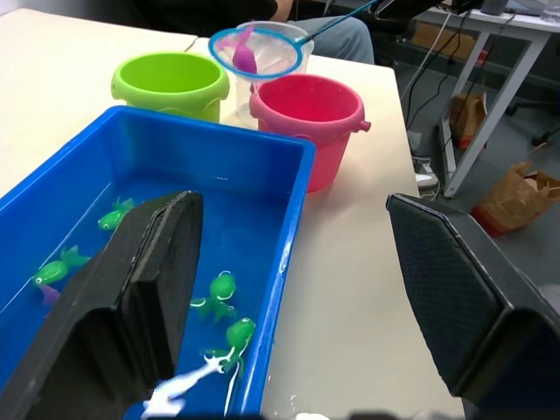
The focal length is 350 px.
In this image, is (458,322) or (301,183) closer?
(458,322)

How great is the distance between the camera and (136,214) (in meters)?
0.070

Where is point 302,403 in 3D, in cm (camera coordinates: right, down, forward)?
(1.3, 12.0, 21.1)

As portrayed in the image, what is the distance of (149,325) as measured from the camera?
6.0 cm

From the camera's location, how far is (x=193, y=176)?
331 millimetres

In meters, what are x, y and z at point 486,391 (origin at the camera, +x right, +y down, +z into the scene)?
(0.037, 0.033, 0.061)

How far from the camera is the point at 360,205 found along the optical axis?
1.216 ft

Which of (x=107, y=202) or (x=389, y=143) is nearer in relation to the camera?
(x=107, y=202)

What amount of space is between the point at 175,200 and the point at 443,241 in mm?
56

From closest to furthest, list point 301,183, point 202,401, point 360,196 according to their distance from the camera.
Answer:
point 202,401 < point 301,183 < point 360,196

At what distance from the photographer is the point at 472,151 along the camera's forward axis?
117.8 centimetres

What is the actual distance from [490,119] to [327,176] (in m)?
1.003

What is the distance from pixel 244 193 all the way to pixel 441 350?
0.916 feet

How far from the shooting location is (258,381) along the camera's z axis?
16.3cm

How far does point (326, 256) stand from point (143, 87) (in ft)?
0.898

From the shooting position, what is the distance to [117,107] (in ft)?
1.044

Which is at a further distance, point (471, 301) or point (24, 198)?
point (24, 198)

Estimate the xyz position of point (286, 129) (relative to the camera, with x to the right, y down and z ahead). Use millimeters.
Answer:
(5, -71, 309)

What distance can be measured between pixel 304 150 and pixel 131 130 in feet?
0.534

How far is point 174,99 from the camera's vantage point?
1.067 feet

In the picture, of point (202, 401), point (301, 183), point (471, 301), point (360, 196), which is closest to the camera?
point (471, 301)

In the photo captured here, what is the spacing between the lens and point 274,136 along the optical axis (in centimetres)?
30.5
